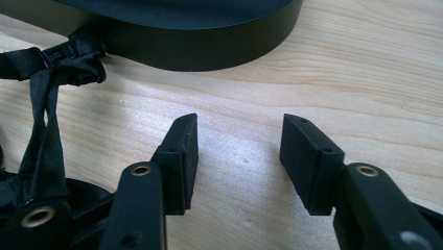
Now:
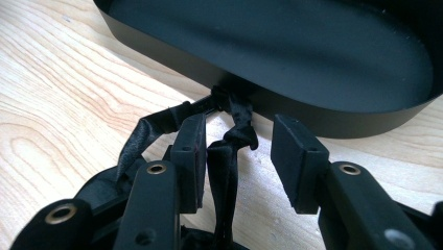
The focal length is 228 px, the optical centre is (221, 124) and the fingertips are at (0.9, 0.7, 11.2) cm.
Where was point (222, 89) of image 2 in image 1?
[82, 34]
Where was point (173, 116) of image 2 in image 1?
[15, 61]
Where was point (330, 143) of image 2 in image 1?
[198, 75]
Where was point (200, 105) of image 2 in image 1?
[54, 52]
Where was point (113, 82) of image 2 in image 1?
out of view
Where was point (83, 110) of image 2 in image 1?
out of view
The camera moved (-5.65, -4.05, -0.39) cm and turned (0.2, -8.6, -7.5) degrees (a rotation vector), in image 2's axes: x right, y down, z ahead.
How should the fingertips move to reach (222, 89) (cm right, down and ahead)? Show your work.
Match in image 1: (82, 34)
Lens distortion: small
Without the rotation = (82, 34) rotated by (-0.2, 8.6, 7.5) degrees = (137, 27)
Parallax in x = 137 - 222 = -85 px
Pixels from centre = 137 - 221 = -84 px
Depth = (focal length · move right - pixels from centre · move ahead) / parallax = (228 · (-5.65) - (-84) · (-0.39)) / (-85) = (-1288.2 - 32.76) / (-85) = -1320.96 / (-85) = 15.5 cm
Right of the camera = (x - centre x) · depth / focal length = (222 - 221) · 15.5 / 228 = 0.1 cm
Down from the camera = (y - centre y) · depth / focal length = (89 - 124) · 15.5 / 228 = -2.4 cm
Offset = (right, down, depth) - fingertips = (0.1, -2.4, 15.5) - (0.9, 0.7, 11.2) = (-0.8, -3.1, 4.3) cm
Between the fingers? no
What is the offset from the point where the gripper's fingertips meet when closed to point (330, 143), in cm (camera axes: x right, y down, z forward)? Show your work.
Match in image 1: (198, 75)
Lens distortion: small
Without the rotation = (198, 75) rotated by (-0.2, 8.6, 7.5) degrees = (239, 76)
Parallax in x = 239 - 330 = -91 px
Pixels from centre = 239 - 221 = 18 px
Depth = (focal length · move right - pixels from centre · move ahead) / parallax = (228 · (-5.65) - 18 · (-0.39)) / (-91) = (-1288.2 - (-7.02)) / (-91) = -1281.18 / (-91) = 14.1 cm
Right of the camera = (x - centre x) · depth / focal length = (330 - 221) · 14.1 / 228 = 6.7 cm
Down from the camera = (y - centre y) · depth / focal length = (143 - 124) · 14.1 / 228 = 1.2 cm
Offset = (right, down, depth) - fingertips = (6.7, 1.2, 14.1) - (0.9, 0.7, 11.2) = (5.8, 0.5, 2.9) cm
Between the fingers? no
